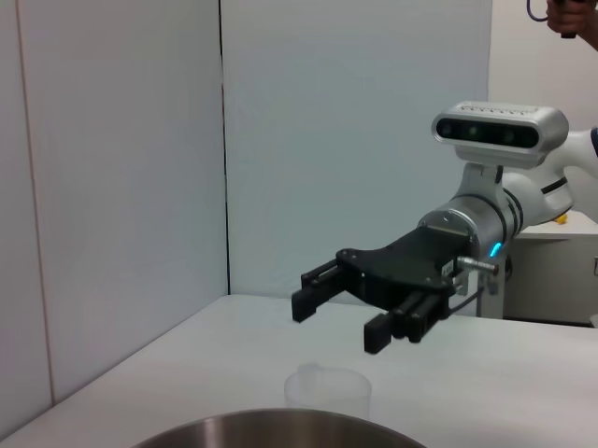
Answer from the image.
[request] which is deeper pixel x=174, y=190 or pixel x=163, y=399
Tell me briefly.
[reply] For pixel x=174, y=190 versus pixel x=163, y=399, the deeper object is pixel x=174, y=190.
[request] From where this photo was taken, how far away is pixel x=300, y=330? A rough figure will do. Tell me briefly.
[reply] Measured from the camera, pixel x=300, y=330 is 0.79 meters away.
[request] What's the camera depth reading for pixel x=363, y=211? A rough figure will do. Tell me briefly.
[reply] Looking through the camera, pixel x=363, y=211 is about 0.88 meters away.
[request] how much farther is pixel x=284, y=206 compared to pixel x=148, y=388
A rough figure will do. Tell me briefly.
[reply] Seen from the camera, pixel x=284, y=206 lies further off than pixel x=148, y=388 by about 0.30 meters.
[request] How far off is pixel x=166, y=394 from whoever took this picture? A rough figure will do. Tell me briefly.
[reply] The camera is separated from pixel x=166, y=394 by 0.61 meters.
